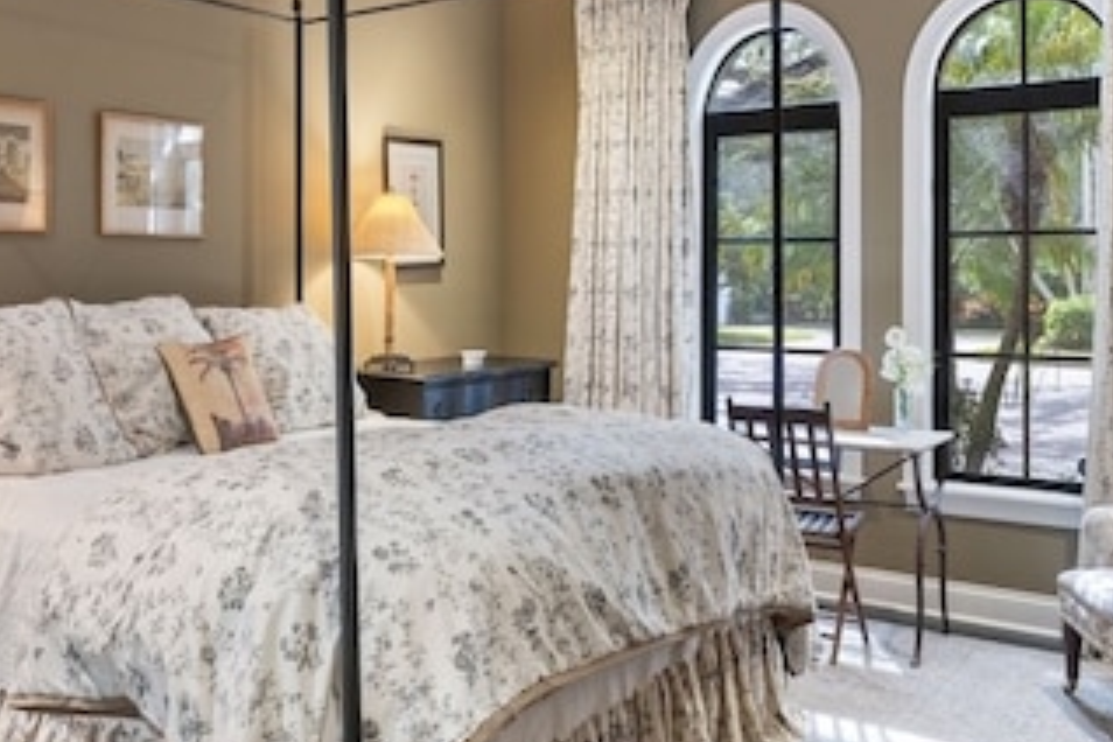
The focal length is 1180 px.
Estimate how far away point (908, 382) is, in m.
4.58
